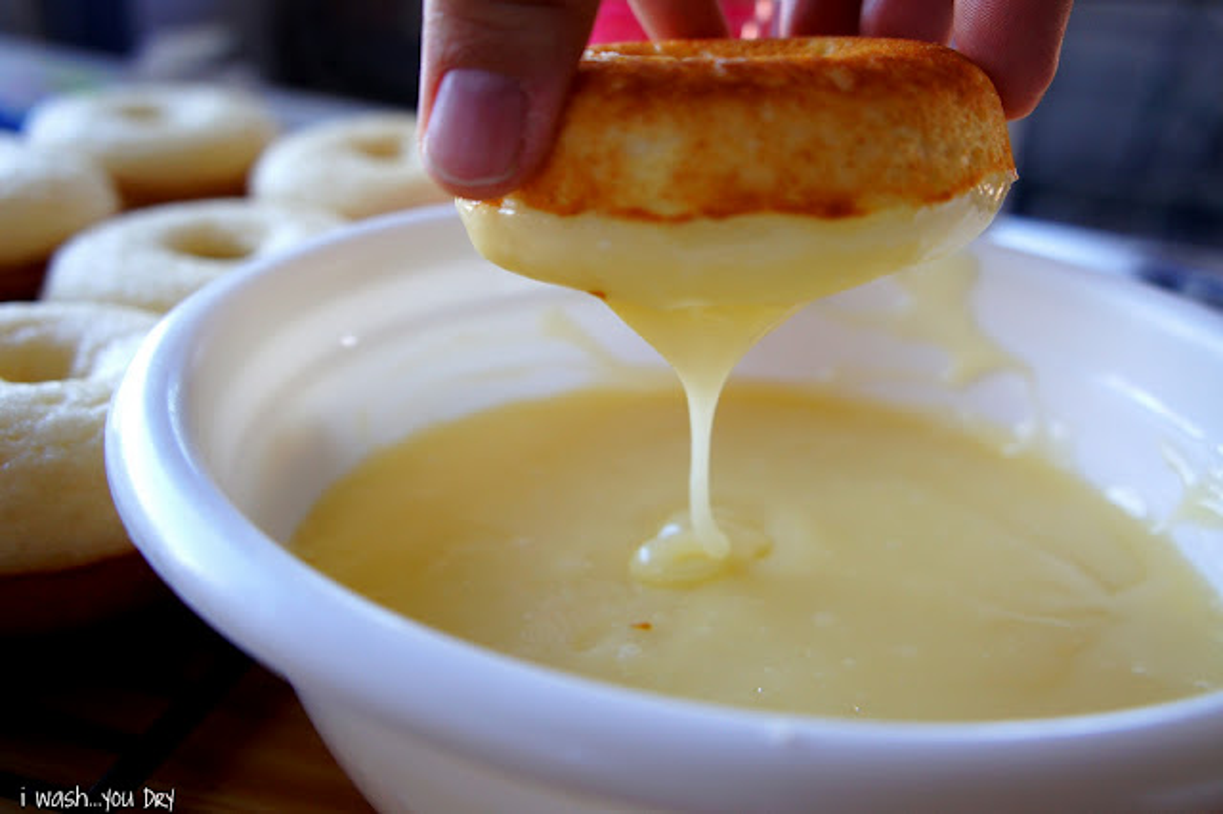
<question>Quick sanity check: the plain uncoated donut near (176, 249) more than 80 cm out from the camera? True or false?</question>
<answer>False.</answer>
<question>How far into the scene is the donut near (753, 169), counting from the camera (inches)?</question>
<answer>8.8 in.</answer>
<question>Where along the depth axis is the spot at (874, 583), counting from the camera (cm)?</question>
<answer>28.0 cm.</answer>
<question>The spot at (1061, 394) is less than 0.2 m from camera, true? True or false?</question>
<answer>False.</answer>
